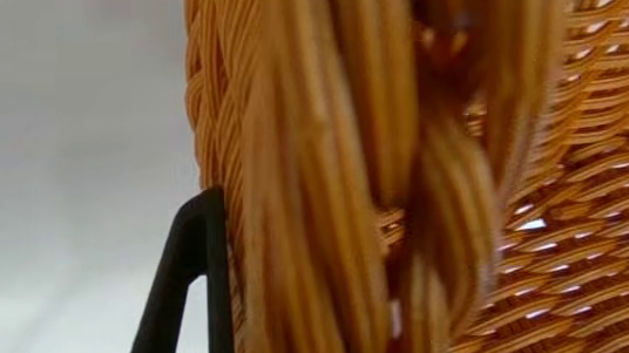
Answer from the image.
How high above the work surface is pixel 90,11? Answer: ~0.0 cm
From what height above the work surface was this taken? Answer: ~18.8 cm
